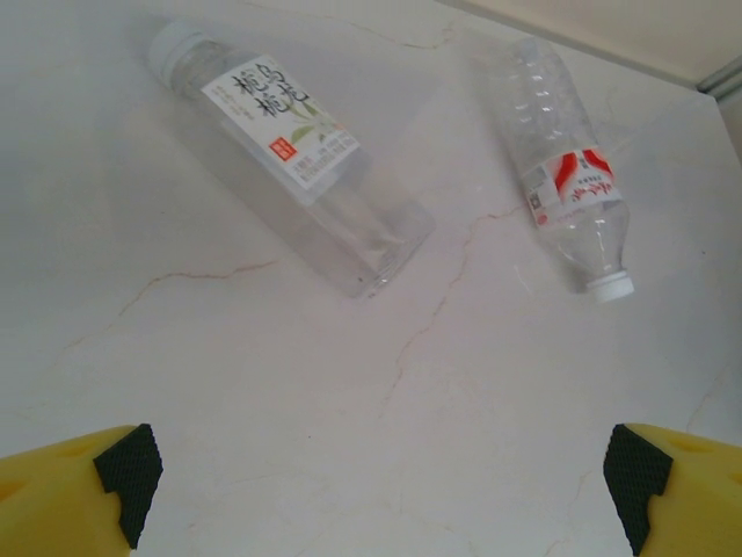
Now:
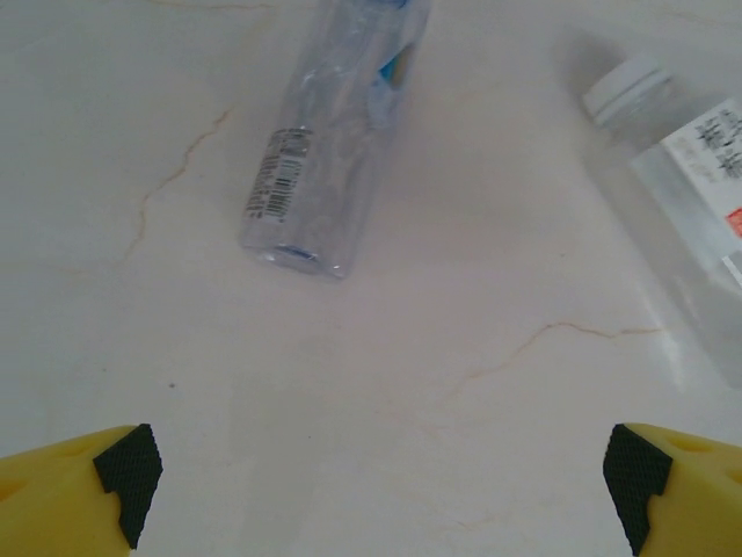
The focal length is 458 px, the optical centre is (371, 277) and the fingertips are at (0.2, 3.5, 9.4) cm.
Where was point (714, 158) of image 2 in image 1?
[253, 100]
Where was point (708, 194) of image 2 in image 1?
[249, 129]
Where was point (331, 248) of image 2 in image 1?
out of view
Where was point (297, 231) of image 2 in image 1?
out of view
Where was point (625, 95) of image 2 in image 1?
[173, 54]
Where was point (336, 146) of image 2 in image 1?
out of view
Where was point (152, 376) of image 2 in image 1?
out of view
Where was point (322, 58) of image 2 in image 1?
out of view
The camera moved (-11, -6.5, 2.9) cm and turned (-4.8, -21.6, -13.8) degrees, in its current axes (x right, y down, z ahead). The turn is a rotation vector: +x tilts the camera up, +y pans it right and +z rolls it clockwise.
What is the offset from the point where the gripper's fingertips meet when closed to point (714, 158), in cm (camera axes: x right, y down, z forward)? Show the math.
In image 1: (253, 100)
Lens distortion: small
Without the rotation = (253, 100) rotated by (4.8, 21.6, 13.8) degrees = (478, 53)
Disparity in x = 478 − 714 = -236 px
Pixels from centre = 478 − 371 = 107 px
Depth = (focal length × move right − pixels from centre × move ahead) ÷ disparity = (458 × (-11) − 107 × 2.9) ÷ (-236) = (-5038 − 310.3) ÷ (-236) = -5348.3 ÷ (-236) = 22.7 cm
Right of the camera ≈ 17.3 cm
Down from the camera ≈ -6.0 cm
From the fingertips = (right, down, depth) − fingertips = (17.3, -6.0, 22.7) − (0.2, 3.5, 9.4) = (17.1, -9.5, 13.3) cm
Would closing now pinch that exact spot? no
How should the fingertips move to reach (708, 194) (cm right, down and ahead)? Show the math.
In image 1: (249, 129)
Lens distortion: small
Without the rotation = (249, 129) rotated by (4.8, 21.6, 13.8) degrees = (466, 83)
Disparity in x = 466 − 708 = -242 px
Pixels from centre = 466 − 371 = 95 px
Depth = (focal length × move right − pixels from centre × move ahead) ÷ disparity = (458 × (-11) − 95 × 2.9) ÷ (-242) = (-5038 − 275.5) ÷ (-242) = -5313.5 ÷ (-242) = 22.0 cm
Right of the camera ≈ 16.5 cm
Down from the camera ≈ -4.1 cm
From the fingertips = (right, down, depth) − fingertips = (16.5, -4.1, 22.0) − (0.2, 3.5, 9.4) = (16.3, -7.6, 12.6) cm
Would closing now pinch that exact spot? no
